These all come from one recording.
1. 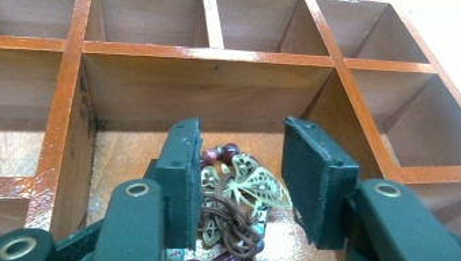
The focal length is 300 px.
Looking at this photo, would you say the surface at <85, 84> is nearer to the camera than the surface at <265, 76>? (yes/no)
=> Yes
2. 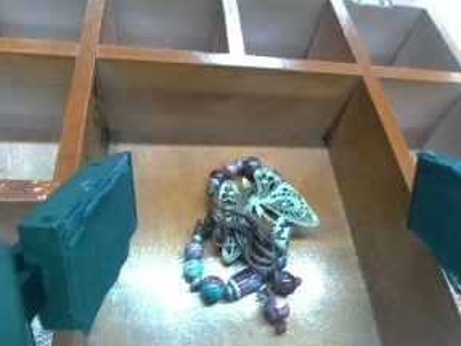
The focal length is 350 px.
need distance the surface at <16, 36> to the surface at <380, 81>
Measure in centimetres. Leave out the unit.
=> 20
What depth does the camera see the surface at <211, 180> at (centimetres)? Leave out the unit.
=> 16
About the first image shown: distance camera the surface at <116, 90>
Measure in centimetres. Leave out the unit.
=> 14
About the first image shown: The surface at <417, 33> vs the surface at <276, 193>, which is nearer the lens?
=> surface at <276, 193>
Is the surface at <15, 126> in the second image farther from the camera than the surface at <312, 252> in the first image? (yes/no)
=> Yes
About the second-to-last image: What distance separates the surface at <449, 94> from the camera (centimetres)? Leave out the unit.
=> 16
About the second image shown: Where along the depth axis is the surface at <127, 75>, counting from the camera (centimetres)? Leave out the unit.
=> 15
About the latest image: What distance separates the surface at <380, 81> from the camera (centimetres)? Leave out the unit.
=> 17
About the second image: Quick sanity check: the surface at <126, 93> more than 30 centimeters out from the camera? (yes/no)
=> No
